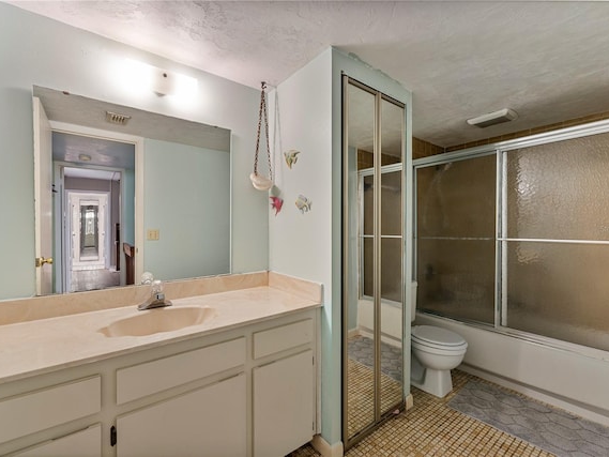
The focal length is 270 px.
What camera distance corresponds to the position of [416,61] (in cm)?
156

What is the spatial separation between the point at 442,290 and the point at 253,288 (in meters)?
2.02

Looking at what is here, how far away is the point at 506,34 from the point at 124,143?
2015 millimetres

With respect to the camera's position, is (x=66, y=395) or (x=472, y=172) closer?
(x=66, y=395)

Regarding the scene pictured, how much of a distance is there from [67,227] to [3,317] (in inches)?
17.1

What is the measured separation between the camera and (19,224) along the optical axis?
1.13m

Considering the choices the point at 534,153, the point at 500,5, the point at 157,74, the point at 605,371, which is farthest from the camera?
the point at 534,153

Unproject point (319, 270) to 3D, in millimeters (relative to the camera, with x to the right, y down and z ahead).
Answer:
(82, 235, 1515)

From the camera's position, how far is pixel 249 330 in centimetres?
123

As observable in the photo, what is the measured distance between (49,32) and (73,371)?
145cm

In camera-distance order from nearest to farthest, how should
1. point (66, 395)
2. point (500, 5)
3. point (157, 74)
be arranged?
point (66, 395)
point (500, 5)
point (157, 74)

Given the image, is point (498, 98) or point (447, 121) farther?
point (447, 121)

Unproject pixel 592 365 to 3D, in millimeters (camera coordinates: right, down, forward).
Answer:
(1879, 897, 1825)

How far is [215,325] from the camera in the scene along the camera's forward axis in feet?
3.66

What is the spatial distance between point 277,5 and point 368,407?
2.17m

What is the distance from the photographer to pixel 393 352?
1822 millimetres

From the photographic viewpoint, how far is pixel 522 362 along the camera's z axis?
2099 millimetres

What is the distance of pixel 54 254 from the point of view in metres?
1.22

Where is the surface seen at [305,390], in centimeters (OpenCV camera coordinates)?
(0, 86, 143)

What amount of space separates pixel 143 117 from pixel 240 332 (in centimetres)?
125

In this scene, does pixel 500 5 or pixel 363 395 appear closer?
pixel 500 5

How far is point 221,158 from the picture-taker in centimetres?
171

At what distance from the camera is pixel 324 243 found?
148 cm
